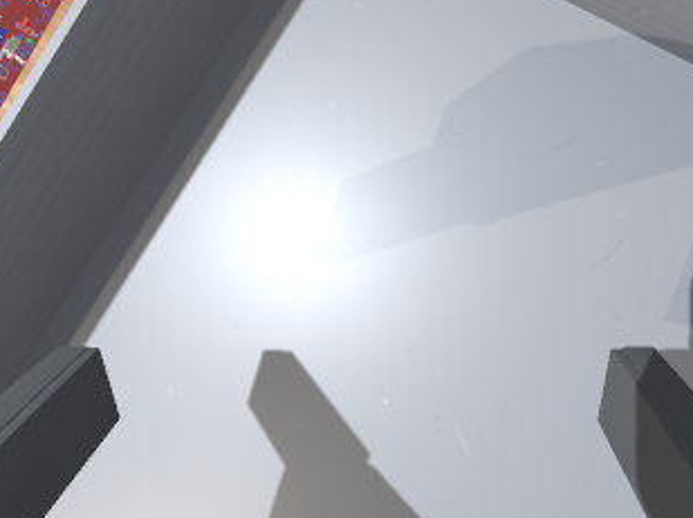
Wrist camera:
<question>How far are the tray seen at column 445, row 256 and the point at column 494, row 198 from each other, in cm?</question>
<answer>1.9 cm</answer>
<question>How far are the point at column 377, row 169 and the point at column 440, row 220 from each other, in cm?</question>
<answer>2.1 cm</answer>
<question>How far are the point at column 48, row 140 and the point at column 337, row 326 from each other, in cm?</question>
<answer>7.8 cm</answer>
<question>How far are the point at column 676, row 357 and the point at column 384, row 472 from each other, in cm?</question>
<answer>7.3 cm</answer>
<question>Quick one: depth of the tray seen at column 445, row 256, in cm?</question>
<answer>11.7 cm</answer>
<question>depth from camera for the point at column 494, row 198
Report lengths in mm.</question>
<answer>114 mm</answer>
